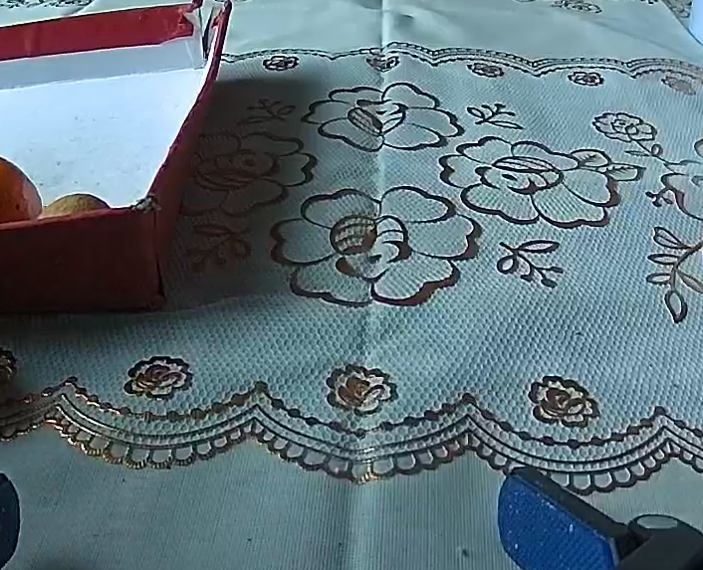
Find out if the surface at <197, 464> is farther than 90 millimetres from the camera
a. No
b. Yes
b
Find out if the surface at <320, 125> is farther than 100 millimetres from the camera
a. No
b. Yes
b
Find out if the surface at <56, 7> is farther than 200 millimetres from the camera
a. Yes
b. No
a
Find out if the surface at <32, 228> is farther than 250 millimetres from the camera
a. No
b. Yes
a
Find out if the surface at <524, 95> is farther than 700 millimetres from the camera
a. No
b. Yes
a
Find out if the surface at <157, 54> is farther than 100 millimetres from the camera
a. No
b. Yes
b
